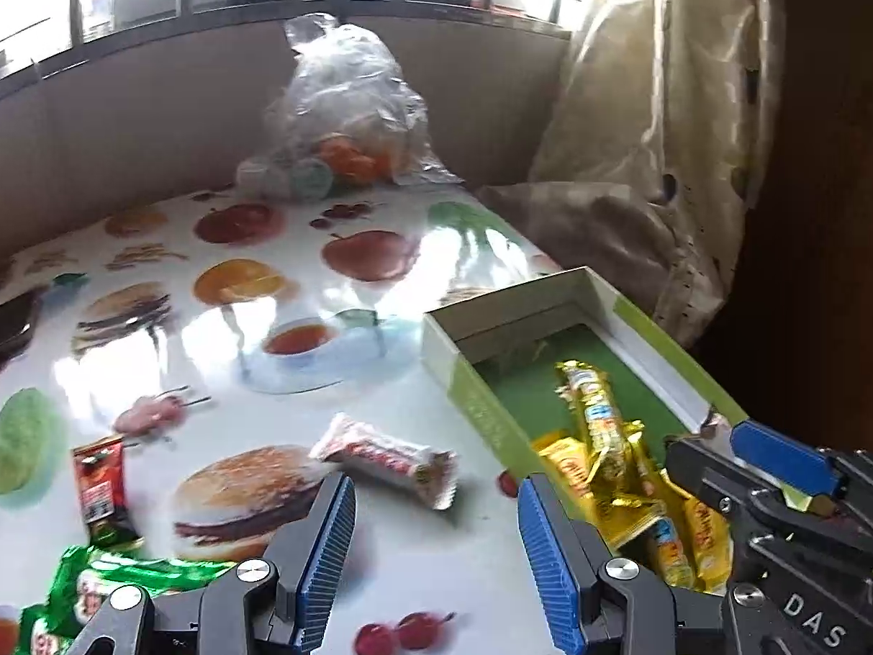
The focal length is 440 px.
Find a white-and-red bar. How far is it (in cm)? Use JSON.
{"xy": [389, 459], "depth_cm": 21.7}
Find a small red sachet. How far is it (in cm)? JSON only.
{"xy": [101, 491], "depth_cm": 17.9}
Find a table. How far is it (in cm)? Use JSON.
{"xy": [435, 574], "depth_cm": 19.6}
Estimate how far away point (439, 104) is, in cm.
55.5
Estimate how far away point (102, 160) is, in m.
0.372
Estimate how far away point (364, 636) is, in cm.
17.1
